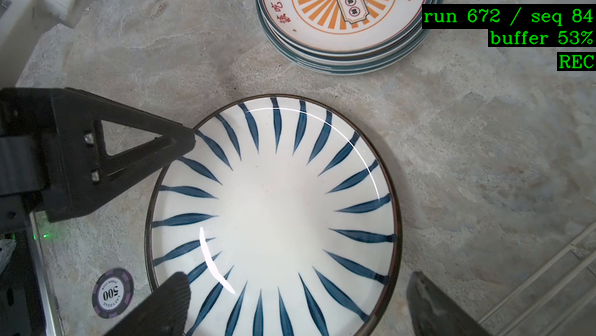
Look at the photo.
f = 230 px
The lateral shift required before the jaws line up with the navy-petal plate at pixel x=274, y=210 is 1.4 cm to the left.
